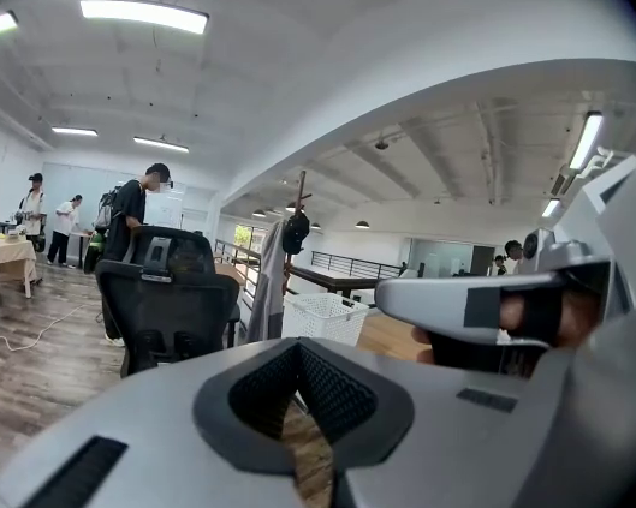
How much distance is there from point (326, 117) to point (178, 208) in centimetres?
450.9

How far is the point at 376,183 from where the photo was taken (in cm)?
537.7

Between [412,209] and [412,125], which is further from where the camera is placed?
[412,209]

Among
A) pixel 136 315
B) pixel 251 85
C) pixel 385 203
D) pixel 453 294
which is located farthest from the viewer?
pixel 385 203

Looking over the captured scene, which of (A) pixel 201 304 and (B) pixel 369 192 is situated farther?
(B) pixel 369 192

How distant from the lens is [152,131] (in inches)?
112.52

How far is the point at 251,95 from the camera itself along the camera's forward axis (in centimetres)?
242.3

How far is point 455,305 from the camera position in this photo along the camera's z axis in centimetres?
7.5

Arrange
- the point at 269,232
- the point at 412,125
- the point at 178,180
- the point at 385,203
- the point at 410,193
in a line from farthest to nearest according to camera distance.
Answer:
the point at 385,203 → the point at 410,193 → the point at 178,180 → the point at 412,125 → the point at 269,232

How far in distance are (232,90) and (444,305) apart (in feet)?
12.82

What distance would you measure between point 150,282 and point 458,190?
654.0cm

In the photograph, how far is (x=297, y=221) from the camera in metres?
1.10

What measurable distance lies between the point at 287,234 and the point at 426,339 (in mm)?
1044

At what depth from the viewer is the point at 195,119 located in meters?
2.91

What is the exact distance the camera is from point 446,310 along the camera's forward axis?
0.255 ft

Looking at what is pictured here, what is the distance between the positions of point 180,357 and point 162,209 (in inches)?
189.39

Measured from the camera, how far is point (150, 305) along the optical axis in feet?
1.51

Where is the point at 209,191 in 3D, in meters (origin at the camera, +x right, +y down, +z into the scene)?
(-3.042, -1.792, 4.426)

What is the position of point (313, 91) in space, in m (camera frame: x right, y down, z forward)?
(-0.008, -1.811, 1.610)

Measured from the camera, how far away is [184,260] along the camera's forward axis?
49.6cm

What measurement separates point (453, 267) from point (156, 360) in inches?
285.28

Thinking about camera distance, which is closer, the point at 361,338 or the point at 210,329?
the point at 210,329

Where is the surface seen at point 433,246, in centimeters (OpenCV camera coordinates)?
(417.5, -24.4, 606.4)
